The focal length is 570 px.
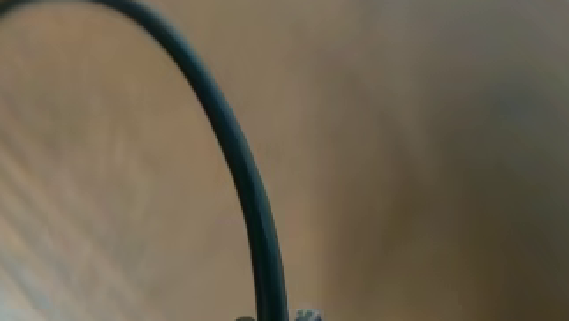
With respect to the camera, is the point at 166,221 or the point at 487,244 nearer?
the point at 166,221

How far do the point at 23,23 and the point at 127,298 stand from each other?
142 millimetres

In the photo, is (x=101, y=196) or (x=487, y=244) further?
(x=487, y=244)

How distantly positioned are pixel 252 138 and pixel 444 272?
0.116 m

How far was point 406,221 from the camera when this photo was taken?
28.8 cm

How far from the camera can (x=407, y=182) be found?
293 mm

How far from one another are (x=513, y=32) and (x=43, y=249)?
274 millimetres

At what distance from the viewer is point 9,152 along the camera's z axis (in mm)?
258

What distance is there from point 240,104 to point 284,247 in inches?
2.91

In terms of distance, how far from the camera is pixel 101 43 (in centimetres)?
28.0

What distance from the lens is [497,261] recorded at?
292 millimetres

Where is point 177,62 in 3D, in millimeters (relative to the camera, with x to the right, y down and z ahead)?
(-54, -49, 285)

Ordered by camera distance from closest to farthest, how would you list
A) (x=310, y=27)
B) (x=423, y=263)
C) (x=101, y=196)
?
(x=101, y=196) → (x=423, y=263) → (x=310, y=27)

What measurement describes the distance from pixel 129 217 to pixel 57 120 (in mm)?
58

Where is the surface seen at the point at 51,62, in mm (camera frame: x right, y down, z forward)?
(-112, -47, 273)

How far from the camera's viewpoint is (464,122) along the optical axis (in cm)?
30.8

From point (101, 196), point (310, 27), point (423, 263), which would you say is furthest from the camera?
point (310, 27)

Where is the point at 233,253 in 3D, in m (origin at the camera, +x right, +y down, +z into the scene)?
(-0.024, 0.043, 0.267)

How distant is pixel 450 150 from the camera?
302 mm

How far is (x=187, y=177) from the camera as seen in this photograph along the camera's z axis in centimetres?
27.2

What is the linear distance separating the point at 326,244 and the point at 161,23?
138 millimetres

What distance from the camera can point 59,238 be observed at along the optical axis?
25.3 centimetres

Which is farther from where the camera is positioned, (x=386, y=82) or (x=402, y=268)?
(x=386, y=82)
